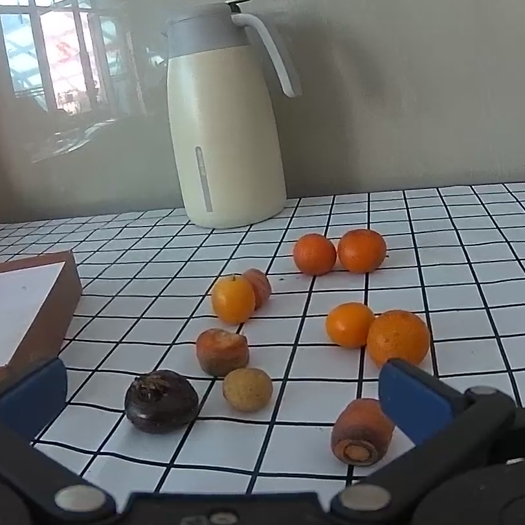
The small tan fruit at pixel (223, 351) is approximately 3.5 cm in width.
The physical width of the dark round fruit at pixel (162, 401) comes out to 4.4 cm.
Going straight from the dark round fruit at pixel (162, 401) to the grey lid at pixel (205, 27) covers 43.3 cm.
